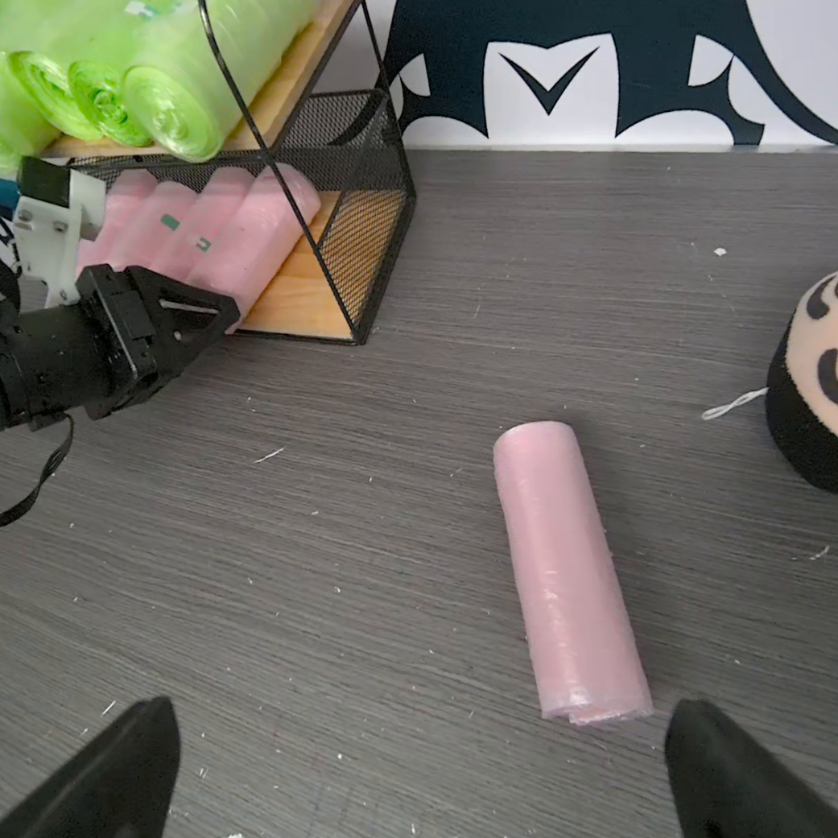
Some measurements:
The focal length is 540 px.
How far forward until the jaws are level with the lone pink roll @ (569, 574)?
That'd be 5.6 in.
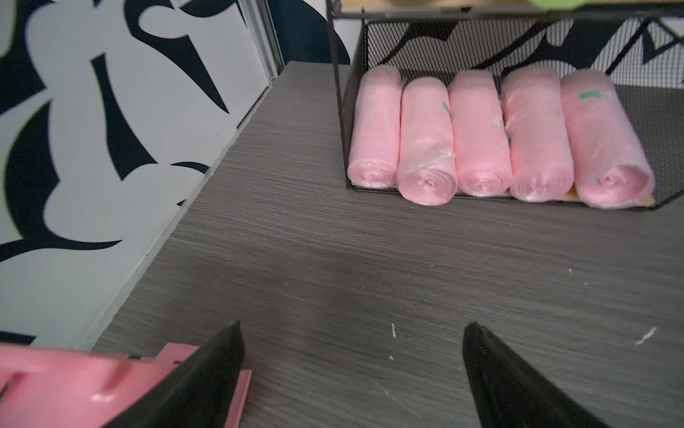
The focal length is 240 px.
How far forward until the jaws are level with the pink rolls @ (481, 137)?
That'd be 6.5 in.
